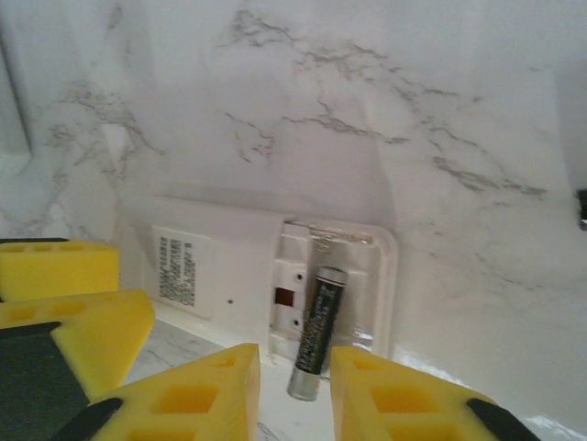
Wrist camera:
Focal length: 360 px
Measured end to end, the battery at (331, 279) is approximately 4 cm.
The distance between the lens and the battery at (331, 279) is 11 cm.
